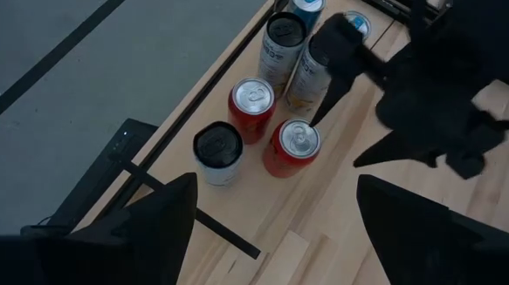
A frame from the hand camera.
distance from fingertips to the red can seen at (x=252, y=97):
27 centimeters
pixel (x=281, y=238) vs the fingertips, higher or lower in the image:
Lower
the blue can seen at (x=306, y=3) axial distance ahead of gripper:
36 centimeters
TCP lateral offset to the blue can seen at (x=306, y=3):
Right 6 centimeters
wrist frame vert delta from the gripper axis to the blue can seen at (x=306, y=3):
Up 10 centimeters
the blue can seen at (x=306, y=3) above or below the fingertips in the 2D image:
Above
